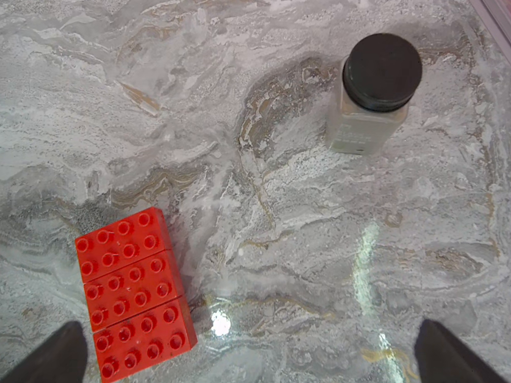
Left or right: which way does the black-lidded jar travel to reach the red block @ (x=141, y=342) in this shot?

left

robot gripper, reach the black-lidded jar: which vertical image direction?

up

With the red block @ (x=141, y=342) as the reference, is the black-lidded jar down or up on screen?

up

